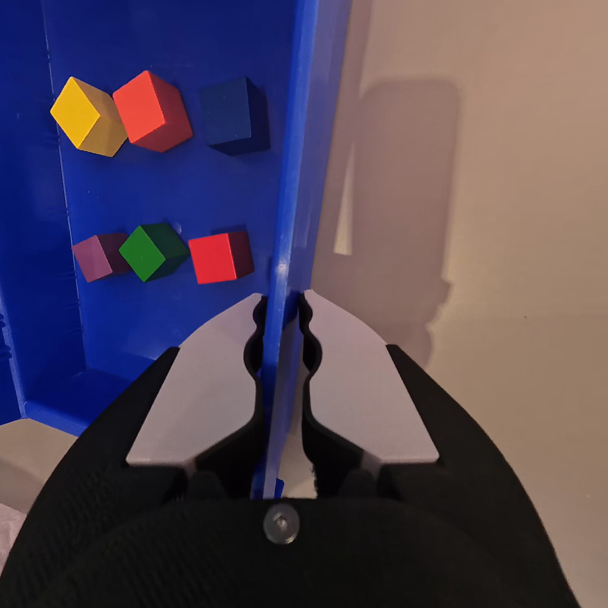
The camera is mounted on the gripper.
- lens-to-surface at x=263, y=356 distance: 4.3 in.
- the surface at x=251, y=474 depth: 4.8 in.
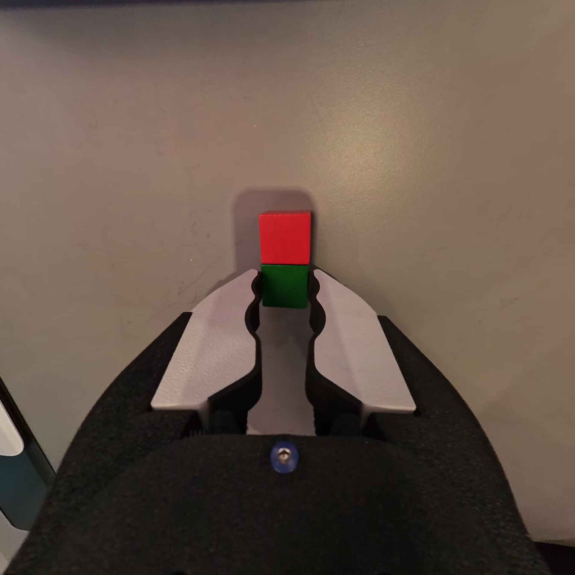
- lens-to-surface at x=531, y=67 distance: 4.2 in.
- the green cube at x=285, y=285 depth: 5.1 in.
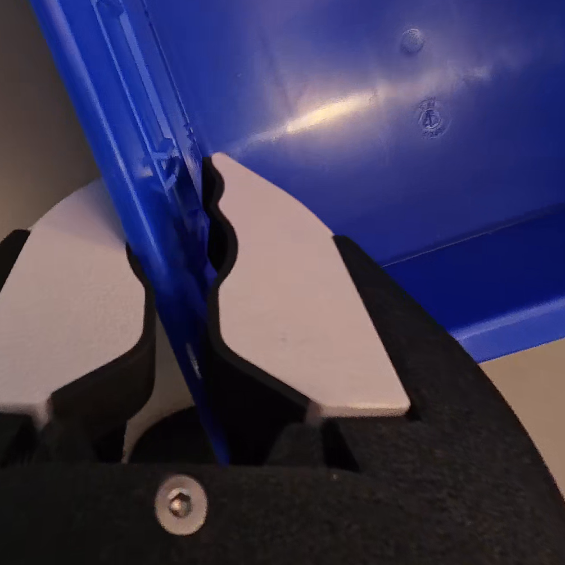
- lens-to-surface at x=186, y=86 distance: 6.3 in.
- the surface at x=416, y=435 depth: 2.8 in.
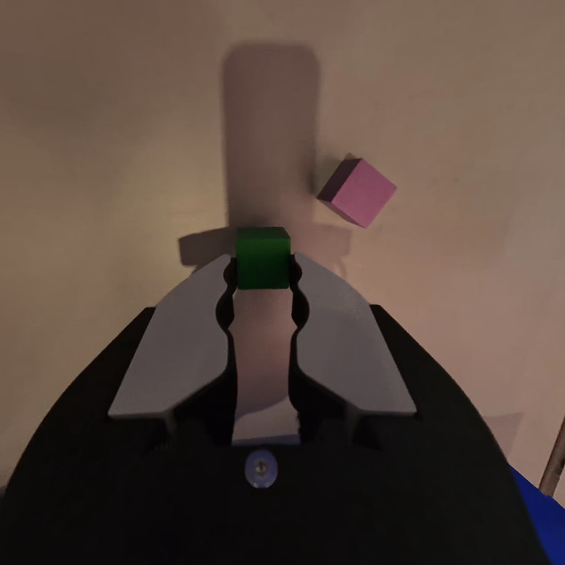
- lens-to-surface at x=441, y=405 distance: 2.7 in.
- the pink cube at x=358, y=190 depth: 5.5 in.
